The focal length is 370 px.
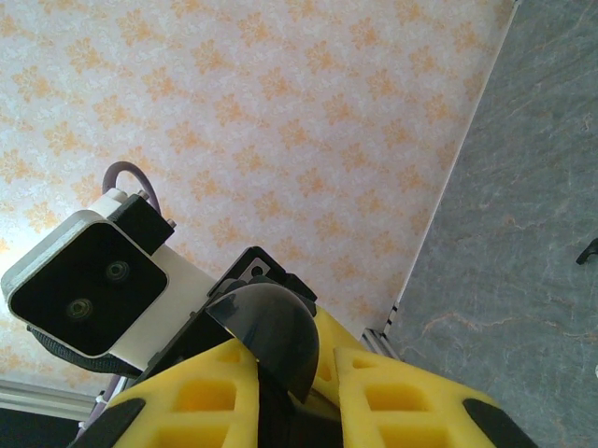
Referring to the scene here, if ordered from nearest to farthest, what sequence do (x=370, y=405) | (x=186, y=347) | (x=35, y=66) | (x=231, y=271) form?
(x=370, y=405), (x=186, y=347), (x=231, y=271), (x=35, y=66)

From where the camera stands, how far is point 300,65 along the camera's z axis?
25.73 inches

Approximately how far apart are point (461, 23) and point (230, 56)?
1.432ft

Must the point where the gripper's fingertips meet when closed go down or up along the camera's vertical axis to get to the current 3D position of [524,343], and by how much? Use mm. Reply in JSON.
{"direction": "down", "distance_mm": 102}

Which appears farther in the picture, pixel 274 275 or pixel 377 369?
pixel 274 275

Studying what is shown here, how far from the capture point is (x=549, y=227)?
41.9 cm

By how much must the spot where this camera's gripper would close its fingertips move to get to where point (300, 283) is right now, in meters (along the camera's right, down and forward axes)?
(-0.002, -0.004, 0.089)

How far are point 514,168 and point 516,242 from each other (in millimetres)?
111

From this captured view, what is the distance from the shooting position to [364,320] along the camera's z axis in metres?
0.775

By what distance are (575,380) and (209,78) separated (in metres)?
0.648

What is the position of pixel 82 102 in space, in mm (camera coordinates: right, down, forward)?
(-371, -200, 610)

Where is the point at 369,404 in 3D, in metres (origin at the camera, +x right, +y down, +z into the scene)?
(0.012, 0.034, 0.068)

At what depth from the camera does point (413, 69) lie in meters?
0.687

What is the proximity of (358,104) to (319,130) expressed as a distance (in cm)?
8.9

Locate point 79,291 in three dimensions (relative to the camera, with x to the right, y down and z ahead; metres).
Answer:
(-0.080, 0.025, 0.129)

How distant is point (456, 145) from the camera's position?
72.9 cm

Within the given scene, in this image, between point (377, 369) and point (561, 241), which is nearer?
point (377, 369)

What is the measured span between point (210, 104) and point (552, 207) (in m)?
0.539

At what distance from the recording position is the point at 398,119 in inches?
27.60

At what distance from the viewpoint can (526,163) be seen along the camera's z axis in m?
0.483

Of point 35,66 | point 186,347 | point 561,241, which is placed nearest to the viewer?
point 186,347

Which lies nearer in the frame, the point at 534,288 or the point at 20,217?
the point at 534,288

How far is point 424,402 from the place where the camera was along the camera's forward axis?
0.062 meters

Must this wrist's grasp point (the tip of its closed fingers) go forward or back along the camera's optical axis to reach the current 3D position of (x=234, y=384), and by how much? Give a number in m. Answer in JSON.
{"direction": "back", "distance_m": 0.025}

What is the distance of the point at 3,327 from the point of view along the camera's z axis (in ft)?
2.221

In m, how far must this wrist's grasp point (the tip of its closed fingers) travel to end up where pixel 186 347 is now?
0.081
